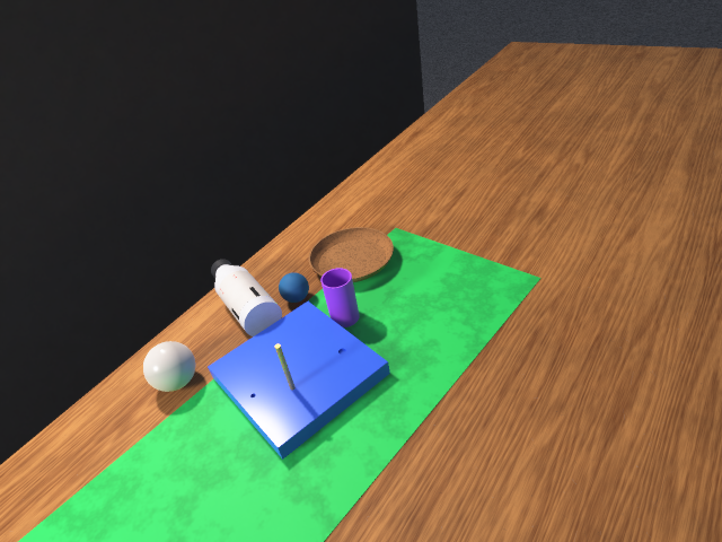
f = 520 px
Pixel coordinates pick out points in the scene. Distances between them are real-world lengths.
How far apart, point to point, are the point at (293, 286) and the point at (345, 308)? 3 inches.
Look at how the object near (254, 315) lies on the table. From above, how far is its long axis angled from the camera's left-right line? 56°.
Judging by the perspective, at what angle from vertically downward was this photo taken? 52°.
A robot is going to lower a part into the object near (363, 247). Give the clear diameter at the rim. 5 inches.
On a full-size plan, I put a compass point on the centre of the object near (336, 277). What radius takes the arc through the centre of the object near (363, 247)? 4 inches.
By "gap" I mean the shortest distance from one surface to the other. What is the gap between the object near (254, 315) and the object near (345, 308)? 2 inches.
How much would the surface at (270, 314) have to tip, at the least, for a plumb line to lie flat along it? 0°.
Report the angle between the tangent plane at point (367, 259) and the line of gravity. 90°.
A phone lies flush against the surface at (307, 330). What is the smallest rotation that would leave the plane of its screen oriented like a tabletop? 0°.
